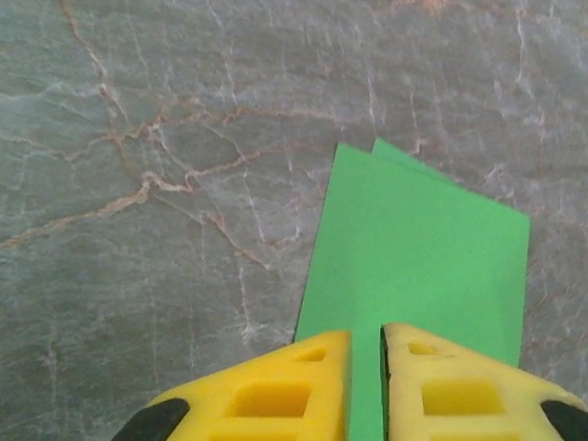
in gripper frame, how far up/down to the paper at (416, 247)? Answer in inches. Down 1.4 in.
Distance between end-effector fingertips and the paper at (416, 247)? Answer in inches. Roughly 3.7 in.
